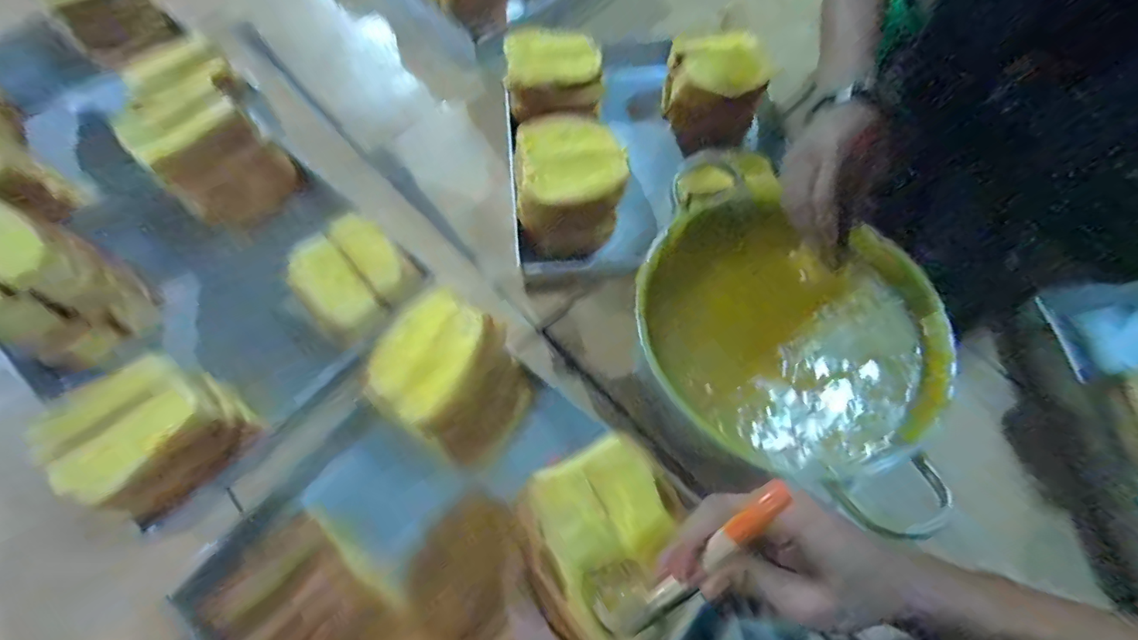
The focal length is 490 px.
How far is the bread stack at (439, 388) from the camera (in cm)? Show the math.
Opposite edges: (386, 329), (514, 427)
Actual span ~ 17.2 cm
Span in the image = sqrt((514 - 386)**2 + (427 - 329)**2) = 161 px
Distance = focal length * actual span / span in the image = 490 * 17.2 / 161 = 52.3 cm
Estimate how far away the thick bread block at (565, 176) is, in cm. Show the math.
Opposite edges: (566, 112), (566, 258)
Actual span ~ 18.7 cm
Span in the image = 258 - 112 = 146 px
Distance = focal length * actual span / span in the image = 490 * 18.7 / 146 = 62.8 cm
